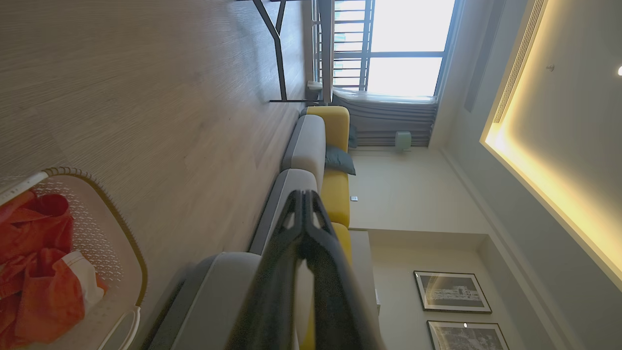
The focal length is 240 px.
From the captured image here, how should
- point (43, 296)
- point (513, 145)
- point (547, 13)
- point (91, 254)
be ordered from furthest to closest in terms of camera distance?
point (513, 145) > point (547, 13) > point (91, 254) > point (43, 296)

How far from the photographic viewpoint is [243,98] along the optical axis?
1254mm

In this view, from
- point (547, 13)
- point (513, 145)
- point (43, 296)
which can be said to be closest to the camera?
point (43, 296)

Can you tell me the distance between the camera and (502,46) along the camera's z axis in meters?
2.477

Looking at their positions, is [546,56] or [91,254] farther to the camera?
[546,56]

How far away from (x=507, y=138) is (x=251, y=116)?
259.5cm

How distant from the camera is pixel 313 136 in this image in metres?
2.340

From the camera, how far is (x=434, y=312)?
6.817 ft

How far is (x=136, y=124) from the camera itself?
59.3cm

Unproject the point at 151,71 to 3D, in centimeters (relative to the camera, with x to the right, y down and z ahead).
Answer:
(-43.6, -28.3, 63.2)

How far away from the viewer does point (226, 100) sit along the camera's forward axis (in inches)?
41.93

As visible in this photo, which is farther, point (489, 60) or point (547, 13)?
point (489, 60)

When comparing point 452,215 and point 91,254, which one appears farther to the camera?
point 452,215

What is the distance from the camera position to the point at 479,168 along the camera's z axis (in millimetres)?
2869

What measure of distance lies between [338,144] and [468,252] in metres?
1.835

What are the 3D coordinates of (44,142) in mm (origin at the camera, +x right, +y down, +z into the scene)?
(-466, -56, 392)

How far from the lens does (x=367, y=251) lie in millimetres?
2254

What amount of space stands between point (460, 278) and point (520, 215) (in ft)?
2.650

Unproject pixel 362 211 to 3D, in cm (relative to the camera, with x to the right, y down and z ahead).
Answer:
(55.6, 39.4, 265.7)

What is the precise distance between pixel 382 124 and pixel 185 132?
3.176 m

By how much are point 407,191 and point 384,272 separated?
1044 millimetres

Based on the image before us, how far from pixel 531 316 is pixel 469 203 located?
1.224m

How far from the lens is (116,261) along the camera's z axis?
1.390 feet
